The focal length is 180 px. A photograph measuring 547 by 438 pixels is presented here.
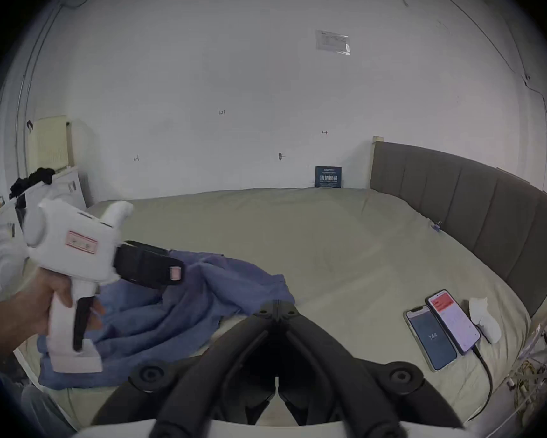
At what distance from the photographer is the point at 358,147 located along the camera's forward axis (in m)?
1.015

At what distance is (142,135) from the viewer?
896mm

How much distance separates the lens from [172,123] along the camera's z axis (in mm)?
893

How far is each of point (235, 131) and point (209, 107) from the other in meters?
0.220

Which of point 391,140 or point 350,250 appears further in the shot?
point 391,140

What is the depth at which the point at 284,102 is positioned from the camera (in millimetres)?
899

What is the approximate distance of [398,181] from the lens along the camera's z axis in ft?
2.394

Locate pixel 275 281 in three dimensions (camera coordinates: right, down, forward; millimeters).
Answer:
(4, 125, 348)

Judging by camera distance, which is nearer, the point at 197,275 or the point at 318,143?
the point at 197,275

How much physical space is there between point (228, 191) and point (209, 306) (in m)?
0.778

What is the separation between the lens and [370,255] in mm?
420

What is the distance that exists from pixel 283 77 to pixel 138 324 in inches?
47.15

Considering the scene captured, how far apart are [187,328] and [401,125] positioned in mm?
1509

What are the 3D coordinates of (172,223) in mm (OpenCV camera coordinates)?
(-385, 17, 622)

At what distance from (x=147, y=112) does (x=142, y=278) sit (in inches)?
46.62

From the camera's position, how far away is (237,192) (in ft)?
3.114

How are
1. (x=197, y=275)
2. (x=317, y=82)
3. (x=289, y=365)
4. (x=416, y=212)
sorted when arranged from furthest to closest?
(x=317, y=82) → (x=416, y=212) → (x=197, y=275) → (x=289, y=365)

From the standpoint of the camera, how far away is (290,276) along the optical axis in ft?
1.248

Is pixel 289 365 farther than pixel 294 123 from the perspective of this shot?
No

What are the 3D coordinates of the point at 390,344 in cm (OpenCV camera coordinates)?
(19.4, 21.0, 21.0)

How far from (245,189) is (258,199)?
289 millimetres

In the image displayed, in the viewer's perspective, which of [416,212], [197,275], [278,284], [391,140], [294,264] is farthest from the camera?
[391,140]

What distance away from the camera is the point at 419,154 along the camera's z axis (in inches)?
22.37
